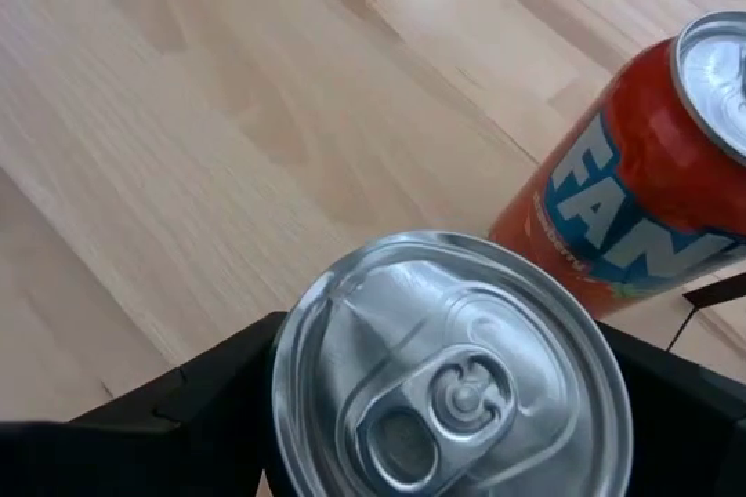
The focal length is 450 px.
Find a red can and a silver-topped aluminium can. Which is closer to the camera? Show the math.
Red can: at (683, 180), depth ≈ 11.0 cm
Silver-topped aluminium can: at (449, 394), depth ≈ 6.7 cm
Compare the depths: 6.7 < 11.0
Answer: silver-topped aluminium can
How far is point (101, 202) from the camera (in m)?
0.213
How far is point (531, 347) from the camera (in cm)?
7.1
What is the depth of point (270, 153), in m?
0.237
